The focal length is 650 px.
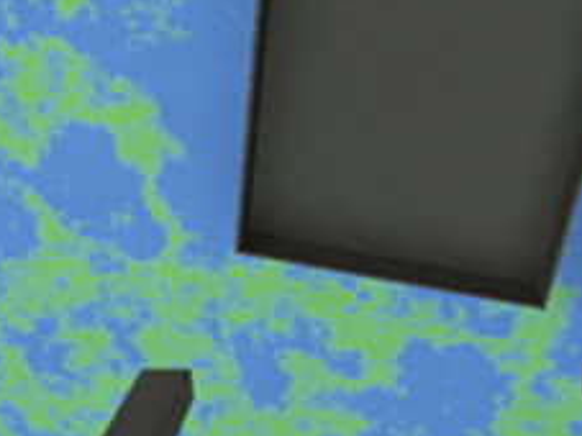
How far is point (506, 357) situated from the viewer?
1.299 feet

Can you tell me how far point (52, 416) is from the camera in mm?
495

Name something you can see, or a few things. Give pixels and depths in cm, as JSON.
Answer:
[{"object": "tray", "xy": [426, 93], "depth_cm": 32.1}]

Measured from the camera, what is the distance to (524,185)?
0.34m

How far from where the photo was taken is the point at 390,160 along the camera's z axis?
0.34 m

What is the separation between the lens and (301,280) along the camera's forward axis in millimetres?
398
